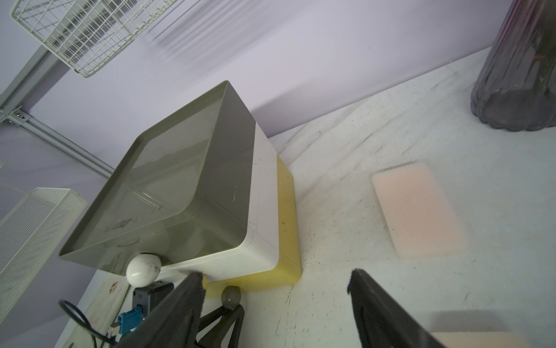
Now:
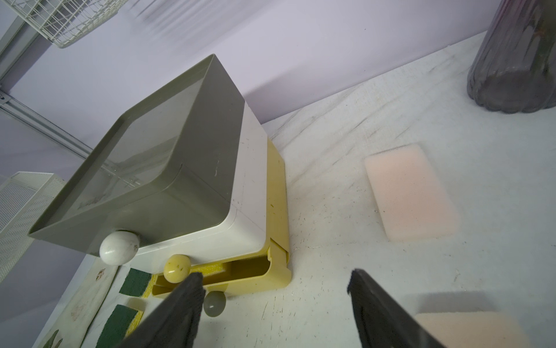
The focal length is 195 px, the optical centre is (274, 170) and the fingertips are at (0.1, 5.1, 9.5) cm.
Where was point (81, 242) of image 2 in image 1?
[107, 264]
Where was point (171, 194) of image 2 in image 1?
[195, 222]
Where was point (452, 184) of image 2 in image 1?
[459, 202]
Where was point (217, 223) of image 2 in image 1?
[235, 245]
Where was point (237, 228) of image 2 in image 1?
[253, 249]
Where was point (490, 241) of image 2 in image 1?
[498, 260]
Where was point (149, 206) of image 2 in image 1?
[174, 232]
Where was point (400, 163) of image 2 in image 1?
[408, 180]
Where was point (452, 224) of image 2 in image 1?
[460, 242]
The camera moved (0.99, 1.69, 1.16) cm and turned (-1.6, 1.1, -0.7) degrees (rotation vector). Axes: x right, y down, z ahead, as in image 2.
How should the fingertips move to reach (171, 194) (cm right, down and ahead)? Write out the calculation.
In image 1: (195, 222)
Lens distortion: small, but non-square pixels can throw off triangulation
Estimated depth ≈ 14.3 cm
Right of the camera = (x − centre x) × depth ÷ focal length = (171 − 274) × 14.3 ÷ 195 = -7.6 cm
Down from the camera = (y − centre y) × depth ÷ focal length = (194 − 170) × 14.3 ÷ 195 = 1.8 cm
From the fingertips = (right, down, depth) − fingertips = (-7.6, 1.8, 14.3) − (0.1, 5.1, 9.5) = (-7.7, -3.3, 4.8) cm
Between the fingers? no
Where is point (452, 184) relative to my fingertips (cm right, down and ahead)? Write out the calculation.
In image 1: (459, 202)
Lens distortion: small, but non-square pixels can throw off triangulation
Estimated depth ≈ 24.2 cm
Right of the camera = (x − centre x) × depth ÷ focal length = (452 − 274) × 24.2 ÷ 195 = 22.1 cm
Down from the camera = (y − centre y) × depth ÷ focal length = (184 − 170) × 24.2 ÷ 195 = 1.7 cm
From the fingertips = (right, down, depth) − fingertips = (22.1, 1.7, 24.2) − (0.1, 5.1, 9.5) = (22.0, -3.4, 14.7) cm
Between the fingers? no
